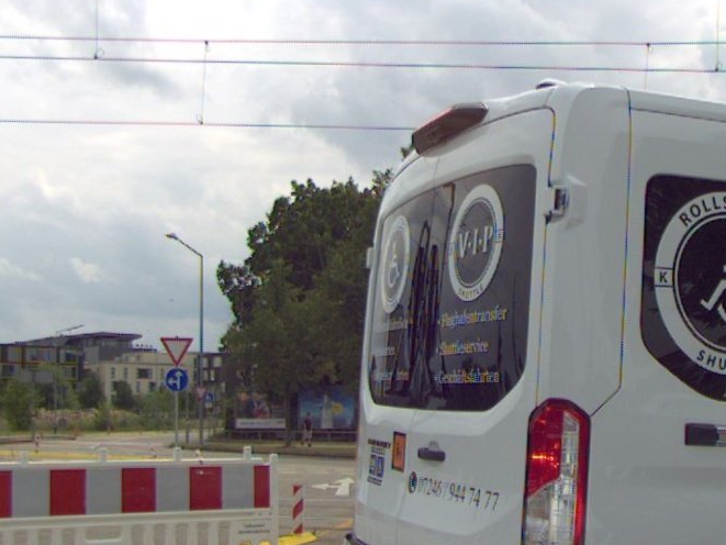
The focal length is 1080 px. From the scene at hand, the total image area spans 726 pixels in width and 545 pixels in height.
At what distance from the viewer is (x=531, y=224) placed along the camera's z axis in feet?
10.9

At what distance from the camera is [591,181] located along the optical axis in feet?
11.1

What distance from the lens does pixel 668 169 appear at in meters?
3.51

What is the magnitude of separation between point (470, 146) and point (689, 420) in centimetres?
111

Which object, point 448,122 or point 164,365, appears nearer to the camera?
point 448,122

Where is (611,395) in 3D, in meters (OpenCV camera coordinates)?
(0.78, 0.37, 3.35)

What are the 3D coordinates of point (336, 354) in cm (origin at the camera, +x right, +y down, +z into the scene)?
(-11, 32, 447)

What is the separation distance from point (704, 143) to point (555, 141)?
0.56 m

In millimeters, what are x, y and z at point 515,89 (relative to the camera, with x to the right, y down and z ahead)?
(473, -536, 3395)

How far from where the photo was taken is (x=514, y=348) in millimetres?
3282

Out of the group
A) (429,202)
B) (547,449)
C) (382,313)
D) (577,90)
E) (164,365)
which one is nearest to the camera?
(547,449)

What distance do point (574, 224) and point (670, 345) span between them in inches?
19.4

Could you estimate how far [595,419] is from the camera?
3.32 m

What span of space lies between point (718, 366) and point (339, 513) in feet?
4.87

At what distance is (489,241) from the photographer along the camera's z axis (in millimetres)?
3338

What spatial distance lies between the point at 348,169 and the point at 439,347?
1024mm

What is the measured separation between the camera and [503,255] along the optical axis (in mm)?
3308

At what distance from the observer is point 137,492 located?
6369 mm

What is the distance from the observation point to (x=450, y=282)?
345 centimetres

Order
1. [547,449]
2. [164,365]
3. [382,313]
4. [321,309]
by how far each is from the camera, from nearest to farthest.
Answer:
[547,449]
[382,313]
[321,309]
[164,365]

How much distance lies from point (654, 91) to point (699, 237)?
0.48m

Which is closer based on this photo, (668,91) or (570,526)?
(570,526)
